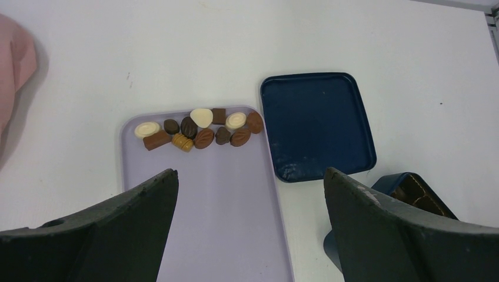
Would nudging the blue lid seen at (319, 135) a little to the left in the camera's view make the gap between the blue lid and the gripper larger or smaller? smaller
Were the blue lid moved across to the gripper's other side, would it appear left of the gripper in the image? yes
